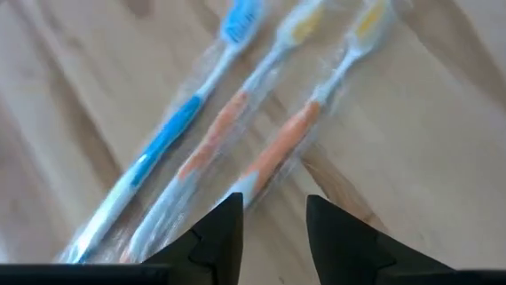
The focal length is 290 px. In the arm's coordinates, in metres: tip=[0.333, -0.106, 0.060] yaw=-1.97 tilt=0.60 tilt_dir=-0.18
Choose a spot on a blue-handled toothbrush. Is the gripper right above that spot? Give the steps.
Blue-handled toothbrush: at (245, 17)
Spot straight below the gripper: (283, 218)
Error right in the image ≈ -0.017 m
Error up in the image ≈ 0.114 m
Image right, in the arm's axes = (cos(yaw), sin(yaw)) = (cos(-1.97), sin(-1.97)) = (-0.389, -0.921)
Image up, in the arm's axes = (-sin(yaw), cos(yaw)) = (0.921, -0.389)
Move = error right × image right + error up × image up = -0.017 × (-0.389, -0.921) + 0.114 × (0.921, -0.389) = (0.112, -0.029) m
New position = tip + move = (0.333, -0.106) + (0.112, -0.029) = (0.445, -0.135) m
Distance to move = √(0.112² + (-0.029)²) = 0.116 m
Lined up (within 0.02 m)? 0.116 ≥ 0.02, so no
